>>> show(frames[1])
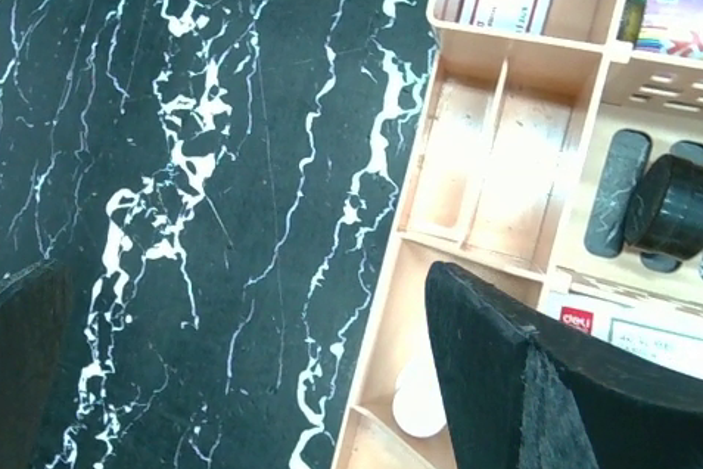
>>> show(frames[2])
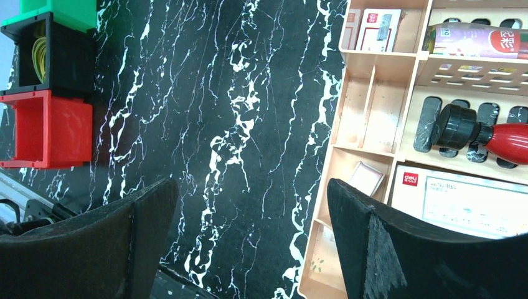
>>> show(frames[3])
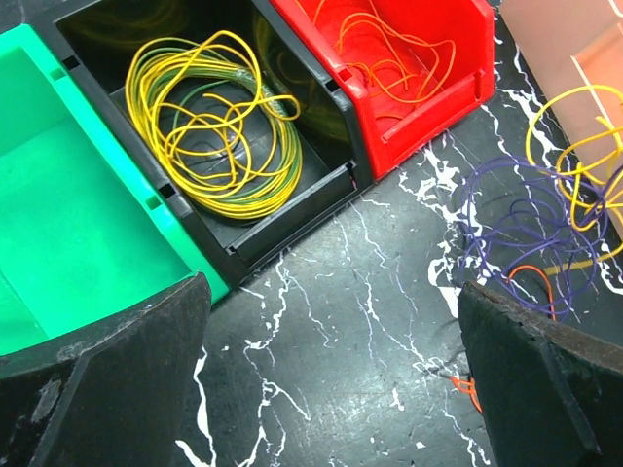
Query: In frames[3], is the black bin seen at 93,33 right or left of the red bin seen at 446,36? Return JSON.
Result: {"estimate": "left"}
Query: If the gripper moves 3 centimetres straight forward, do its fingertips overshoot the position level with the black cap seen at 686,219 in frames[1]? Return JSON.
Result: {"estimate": false}
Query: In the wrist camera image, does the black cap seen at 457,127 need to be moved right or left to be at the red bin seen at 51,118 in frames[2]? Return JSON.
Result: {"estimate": "left"}
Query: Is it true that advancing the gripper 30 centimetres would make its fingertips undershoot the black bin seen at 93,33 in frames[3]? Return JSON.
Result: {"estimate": false}
